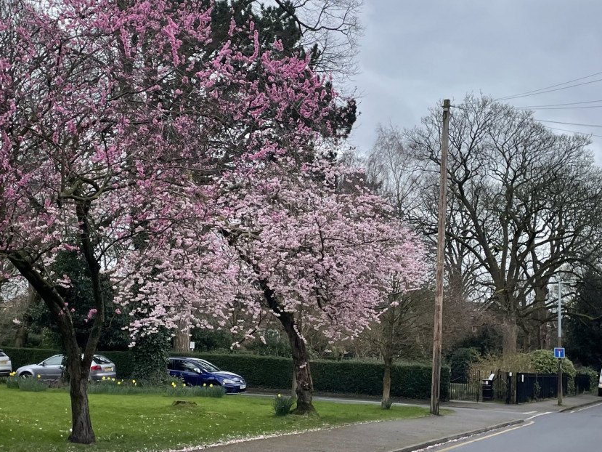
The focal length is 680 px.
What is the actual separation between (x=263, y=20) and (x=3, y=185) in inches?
433

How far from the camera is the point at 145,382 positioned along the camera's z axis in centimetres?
2592

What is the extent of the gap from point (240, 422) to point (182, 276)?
435 centimetres

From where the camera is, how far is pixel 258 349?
39840mm

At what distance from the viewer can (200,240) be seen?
13313 millimetres

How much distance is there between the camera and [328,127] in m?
16.3

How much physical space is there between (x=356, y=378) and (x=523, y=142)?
17855 millimetres

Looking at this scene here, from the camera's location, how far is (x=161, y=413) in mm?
17288

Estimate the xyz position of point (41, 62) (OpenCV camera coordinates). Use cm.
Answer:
(-380, -239, 995)

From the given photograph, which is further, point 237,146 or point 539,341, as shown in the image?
point 539,341

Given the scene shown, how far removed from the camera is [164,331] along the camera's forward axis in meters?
27.0

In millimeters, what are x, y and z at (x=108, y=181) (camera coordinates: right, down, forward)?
(-3021, -701, 10702)

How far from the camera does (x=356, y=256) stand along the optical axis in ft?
56.1

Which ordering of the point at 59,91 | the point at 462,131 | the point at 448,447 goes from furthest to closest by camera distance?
the point at 462,131, the point at 448,447, the point at 59,91

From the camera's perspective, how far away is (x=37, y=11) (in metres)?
10.3

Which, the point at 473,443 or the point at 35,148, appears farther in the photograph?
the point at 473,443

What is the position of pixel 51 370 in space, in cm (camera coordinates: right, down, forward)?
(-1025, 593, 2802)

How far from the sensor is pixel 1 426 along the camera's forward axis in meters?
12.7

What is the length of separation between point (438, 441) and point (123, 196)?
889cm

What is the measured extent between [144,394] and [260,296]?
7.13m

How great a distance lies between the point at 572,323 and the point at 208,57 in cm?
4836

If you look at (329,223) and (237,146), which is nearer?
(237,146)

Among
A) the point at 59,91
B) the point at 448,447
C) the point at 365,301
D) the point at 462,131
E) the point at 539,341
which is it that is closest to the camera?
the point at 59,91
